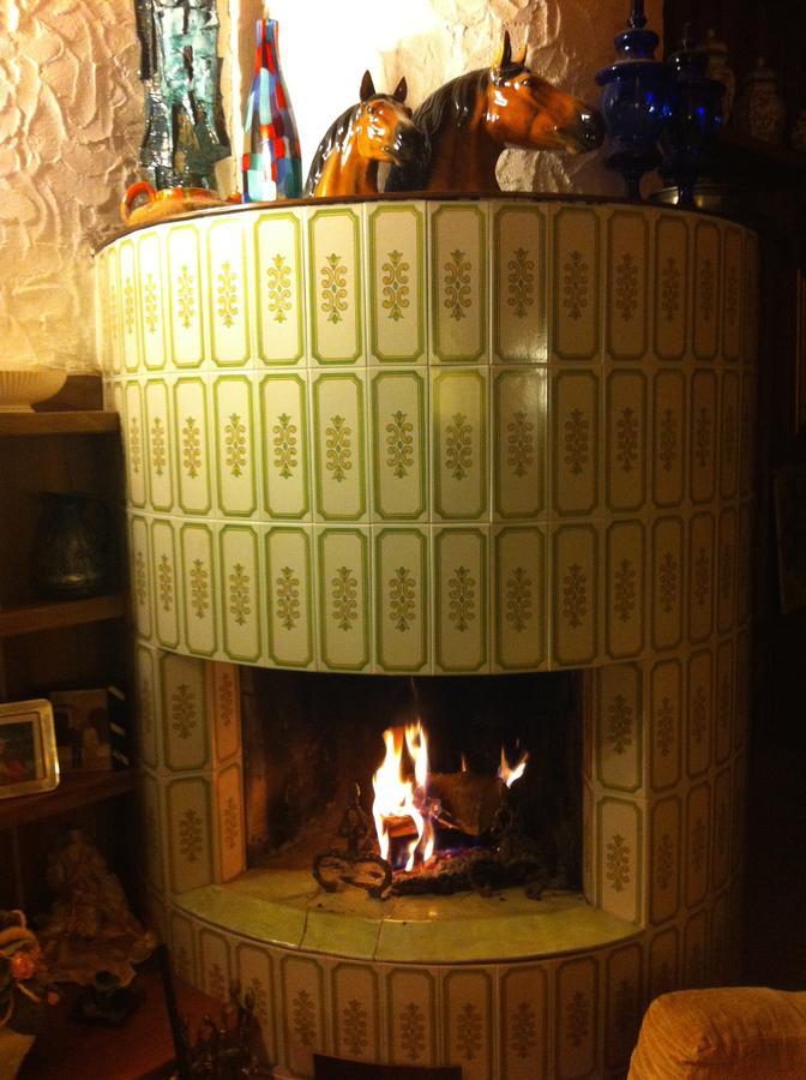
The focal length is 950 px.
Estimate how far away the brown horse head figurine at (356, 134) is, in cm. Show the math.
Edge pixels: (404, 78), (325, 198)
Physical span ≈ 26.3 cm
Span in pixels = sqrt((404 - 325)^2 + (198 - 78)^2) = 144 px
Distance from the camera = focal length * physical span / span in pixels = 950 * 26.3 / 144 = 173.5 cm
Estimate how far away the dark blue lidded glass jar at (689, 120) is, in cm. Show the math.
Edge pixels: (690, 35), (680, 207)
Physical span ≈ 32.9 cm
Span in pixels = sqrt((690 - 680)^2 + (207 - 35)^2) = 172 px
Distance from the camera = focal length * physical span / span in pixels = 950 * 32.9 / 172 = 181.7 cm
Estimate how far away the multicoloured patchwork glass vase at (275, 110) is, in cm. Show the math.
Edge pixels: (270, 18), (270, 202)
Physical span ≈ 36.6 cm
Span in pixels = 202 - 18 = 184 px
Distance from the camera = focal length * physical span / span in pixels = 950 * 36.6 / 184 = 189.0 cm
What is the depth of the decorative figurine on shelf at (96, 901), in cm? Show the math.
Edge pixels: (80, 831), (80, 987)
Physical span ≈ 31.0 cm
Span in pixels = 987 - 831 = 156 px
Distance from the camera = focal length * physical span / span in pixels = 950 * 31.0 / 156 = 188.8 cm
